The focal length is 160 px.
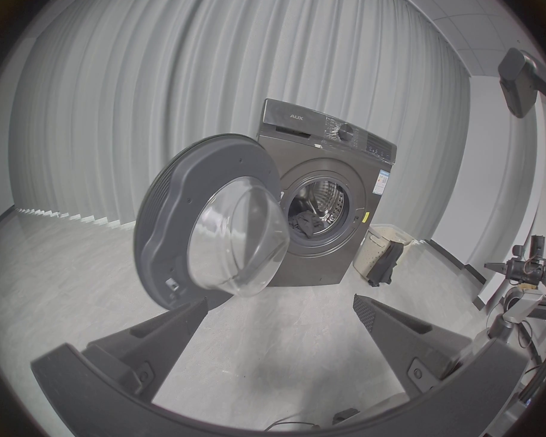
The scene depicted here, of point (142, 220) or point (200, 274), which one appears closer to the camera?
point (142, 220)

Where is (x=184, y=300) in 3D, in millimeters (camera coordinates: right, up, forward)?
(-184, -168, 269)

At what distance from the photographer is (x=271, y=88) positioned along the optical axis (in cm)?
82.2

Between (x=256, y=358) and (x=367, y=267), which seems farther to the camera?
(x=367, y=267)

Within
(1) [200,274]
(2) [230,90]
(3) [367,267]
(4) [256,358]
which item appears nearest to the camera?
(1) [200,274]

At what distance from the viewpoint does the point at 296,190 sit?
0.57 m

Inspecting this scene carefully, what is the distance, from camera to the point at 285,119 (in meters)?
0.45

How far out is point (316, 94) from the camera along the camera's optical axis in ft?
2.71

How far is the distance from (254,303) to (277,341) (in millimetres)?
214

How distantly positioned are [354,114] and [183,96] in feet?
3.89

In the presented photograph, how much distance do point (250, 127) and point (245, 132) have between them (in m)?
0.05

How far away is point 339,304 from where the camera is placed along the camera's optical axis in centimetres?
75.3

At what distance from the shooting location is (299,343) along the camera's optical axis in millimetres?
542

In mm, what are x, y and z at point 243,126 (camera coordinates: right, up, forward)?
(-186, 583, 887)

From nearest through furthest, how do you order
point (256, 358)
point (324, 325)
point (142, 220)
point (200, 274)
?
point (142, 220), point (200, 274), point (256, 358), point (324, 325)

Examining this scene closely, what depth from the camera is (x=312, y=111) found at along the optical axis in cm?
45.1

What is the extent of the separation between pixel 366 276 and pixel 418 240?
65.14 inches

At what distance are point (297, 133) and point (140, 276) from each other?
554 millimetres

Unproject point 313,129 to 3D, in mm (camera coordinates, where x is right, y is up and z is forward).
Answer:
(135, 299, 468)

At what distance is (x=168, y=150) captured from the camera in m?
0.86

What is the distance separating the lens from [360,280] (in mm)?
947

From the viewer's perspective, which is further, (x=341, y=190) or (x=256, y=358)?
(x=341, y=190)

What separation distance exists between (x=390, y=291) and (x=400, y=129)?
4.369 ft
